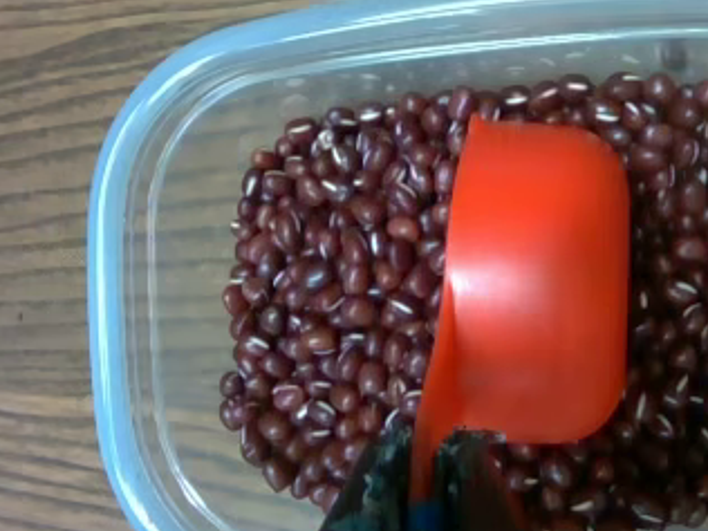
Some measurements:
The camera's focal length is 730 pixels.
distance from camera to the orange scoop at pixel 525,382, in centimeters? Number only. 12.2
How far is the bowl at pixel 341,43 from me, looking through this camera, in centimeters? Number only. 13.6
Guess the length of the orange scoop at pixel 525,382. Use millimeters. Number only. 56
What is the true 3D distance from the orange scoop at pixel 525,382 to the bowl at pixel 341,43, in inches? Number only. 2.7
